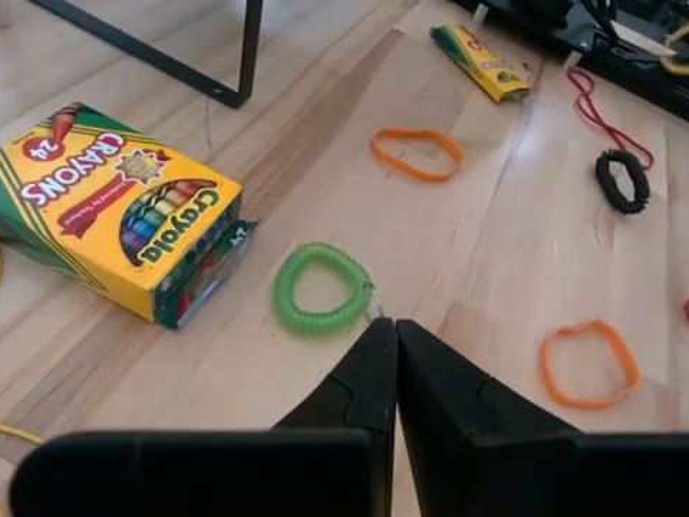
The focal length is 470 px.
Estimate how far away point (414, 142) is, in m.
0.331
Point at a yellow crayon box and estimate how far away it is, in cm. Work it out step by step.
Location: (475, 59)
Opposite edges: (440, 27), (520, 100)
Span in the image = √((520 - 440)² + (100 - 27)²) = 108 px
True span ≈ 10.1 cm
Depth = focal length × true span / span in the image = 470 × 10.1 / 108 = 44.0 cm
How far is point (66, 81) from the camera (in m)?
0.275
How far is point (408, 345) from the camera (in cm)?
8.8
